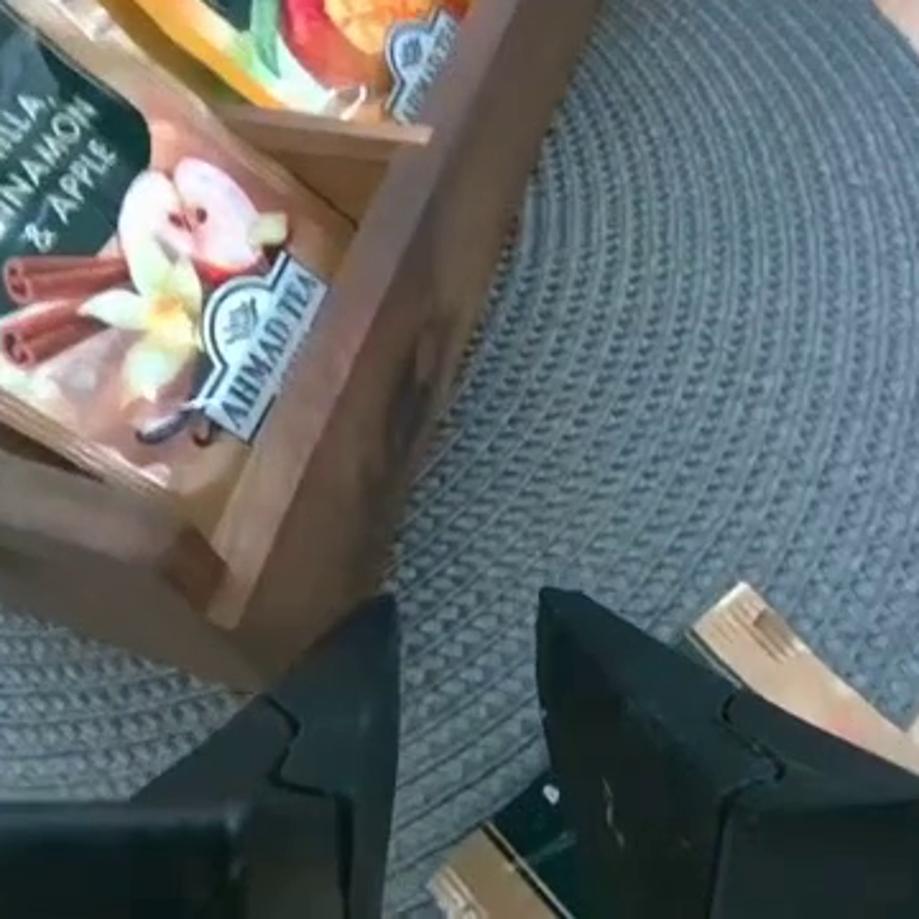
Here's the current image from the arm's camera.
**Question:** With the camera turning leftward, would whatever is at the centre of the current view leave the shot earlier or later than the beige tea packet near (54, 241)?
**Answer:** Earlier.

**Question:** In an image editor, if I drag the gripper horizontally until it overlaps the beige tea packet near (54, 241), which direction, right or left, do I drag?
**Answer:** Left.

